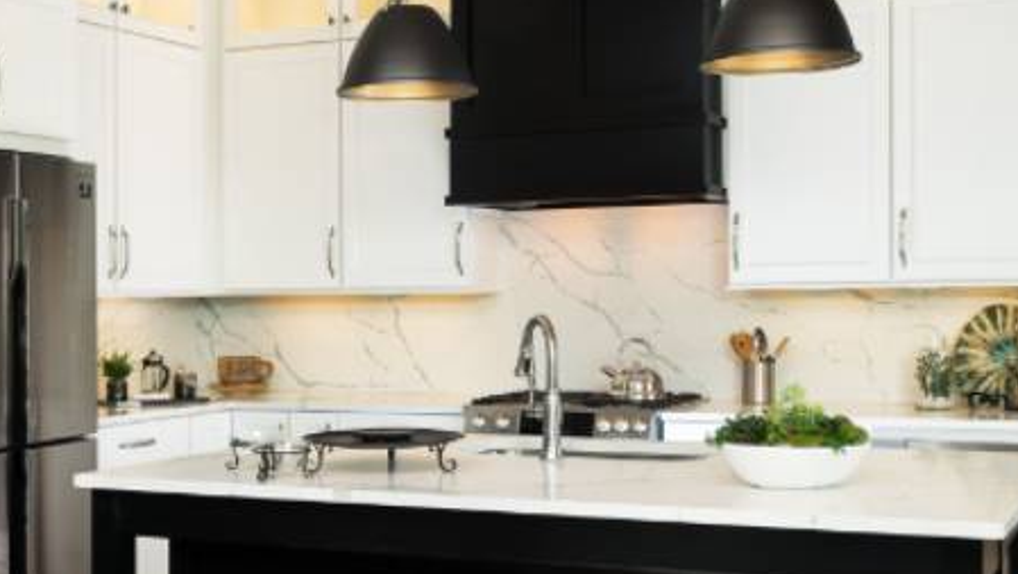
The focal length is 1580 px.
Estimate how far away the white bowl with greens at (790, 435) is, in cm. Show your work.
Edges: (711, 440), (869, 440)
Physical size: about 31.7 cm
Size in pixels = 869 - 711 = 158 px
Depth = focal length * physical size / size in pixels = 1580 * 31.7 / 158 = 317.0 cm
